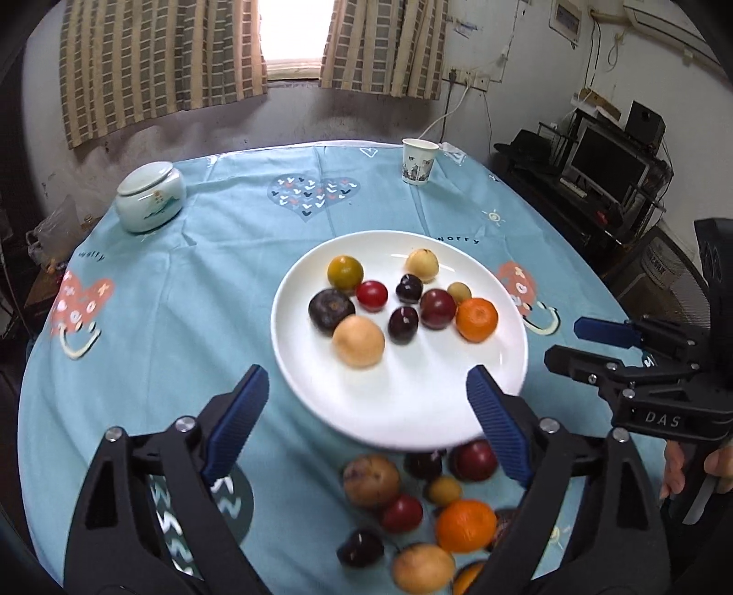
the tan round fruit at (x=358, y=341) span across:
0.049 m
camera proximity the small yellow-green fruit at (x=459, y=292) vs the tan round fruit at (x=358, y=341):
the tan round fruit
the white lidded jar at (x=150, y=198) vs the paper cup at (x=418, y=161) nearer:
the white lidded jar
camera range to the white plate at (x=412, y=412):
0.226 m
